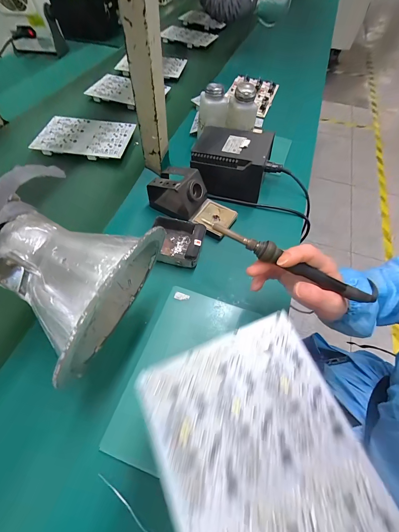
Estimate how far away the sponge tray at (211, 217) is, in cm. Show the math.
Edge pixels: (200, 207), (230, 228)
Real size: about 6.9 cm
Size in pixels = sqrt((230 - 200)^2 + (228 - 207)^2) = 37 px
Focal length: about 240 px
Distance = focal length * real size / size in pixels = 240 * 6.9 / 37 = 44.8 cm
